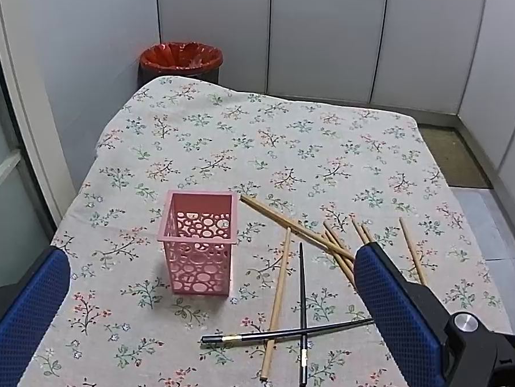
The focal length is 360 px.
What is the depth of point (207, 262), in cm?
35.4
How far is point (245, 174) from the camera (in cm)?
56.5
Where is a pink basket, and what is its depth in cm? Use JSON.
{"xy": [198, 223], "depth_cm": 39.7}
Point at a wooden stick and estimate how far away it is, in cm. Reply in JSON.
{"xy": [281, 275], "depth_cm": 40.2}
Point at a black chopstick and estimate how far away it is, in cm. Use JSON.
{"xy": [303, 317], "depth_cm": 35.4}
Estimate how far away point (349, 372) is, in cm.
29.4
